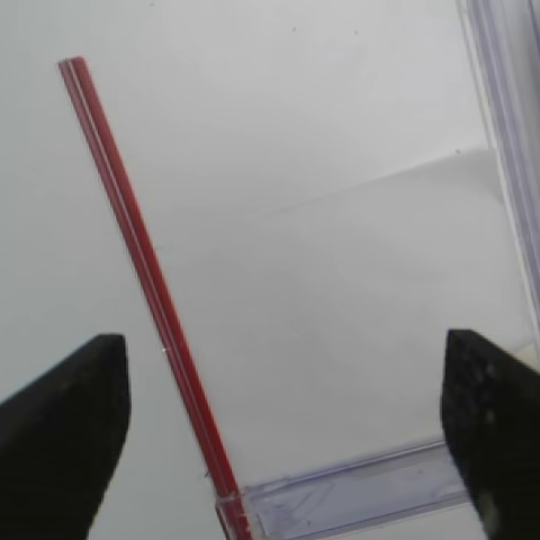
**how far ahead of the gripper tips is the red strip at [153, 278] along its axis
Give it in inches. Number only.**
4.9

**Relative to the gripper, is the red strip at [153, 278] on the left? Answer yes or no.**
Yes

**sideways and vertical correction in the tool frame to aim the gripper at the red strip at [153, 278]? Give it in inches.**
left: 2.3, down: 1.4

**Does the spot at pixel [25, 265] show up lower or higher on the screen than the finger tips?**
Higher

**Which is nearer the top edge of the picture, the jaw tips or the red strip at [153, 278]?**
The red strip at [153, 278]

